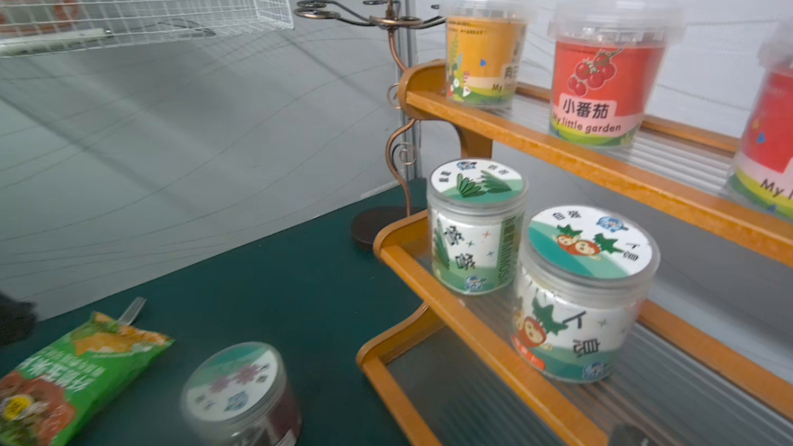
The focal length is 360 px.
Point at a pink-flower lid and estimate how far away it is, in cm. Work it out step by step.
Position in the image: (239, 390)
Edge pixels: (182, 392), (284, 377)
Span in the image = √((284 - 182)² + (392 - 377)²) = 103 px
True span ≈ 8.9 cm
Depth = focal length · true span / span in the image = 360 · 8.9 / 103 = 31.1 cm
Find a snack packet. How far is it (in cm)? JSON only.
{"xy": [68, 379], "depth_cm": 38.1}
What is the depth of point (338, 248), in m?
0.65
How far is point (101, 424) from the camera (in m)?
0.39
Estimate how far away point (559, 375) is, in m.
0.24
